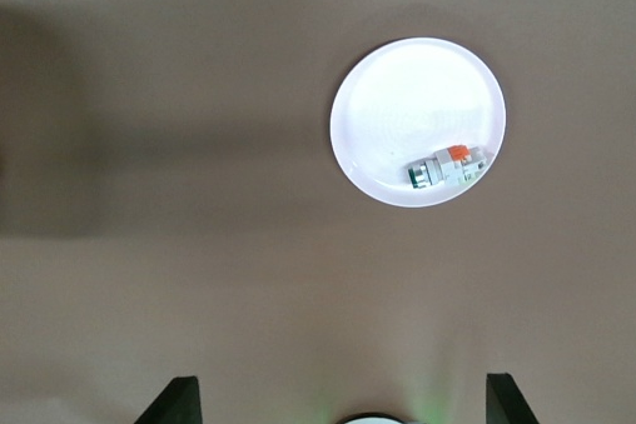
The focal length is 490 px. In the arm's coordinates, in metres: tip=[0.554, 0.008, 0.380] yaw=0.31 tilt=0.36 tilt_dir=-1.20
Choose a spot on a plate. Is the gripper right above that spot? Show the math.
Plate: at (386, 119)
Where the gripper would land: (351, 96)
Offset right in the picture ≈ 0.036 m
Offset up in the picture ≈ -0.026 m
Picture right, in the arm's axes = (cos(yaw), sin(yaw)) = (cos(0.31), sin(0.31)) = (0.952, 0.305)
Picture up, in the arm's axes = (-sin(yaw), cos(yaw)) = (-0.305, 0.952)
Move = offset right × picture right + offset up × picture up = 0.036 × (0.952, 0.305) + (-0.026) × (-0.305, 0.952) = (0.042, -0.014) m
New position = tip + move = (0.554, 0.008) + (0.042, -0.014) = (0.596, -0.006) m
Distance to move = √(0.042² + (-0.014)²) = 0.044 m
Lined up (within 0.02 m)? 0.044 ≥ 0.02, so no
